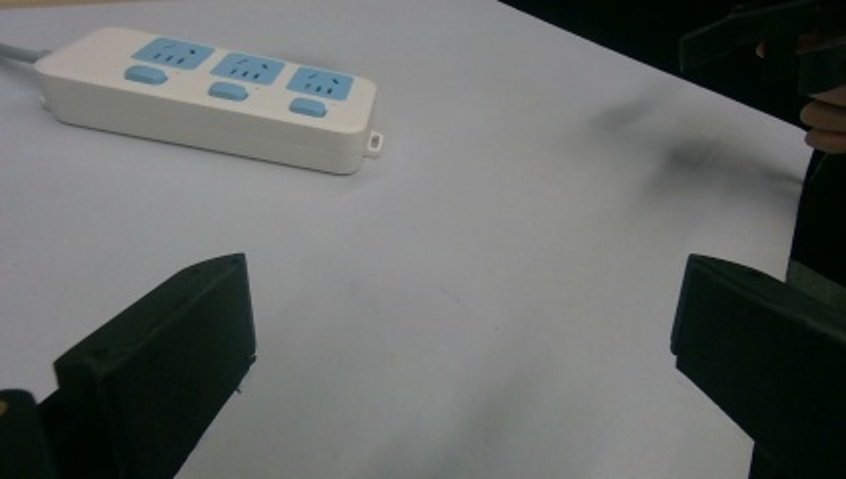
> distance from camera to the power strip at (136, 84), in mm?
217mm
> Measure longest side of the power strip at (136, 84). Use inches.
6.5in
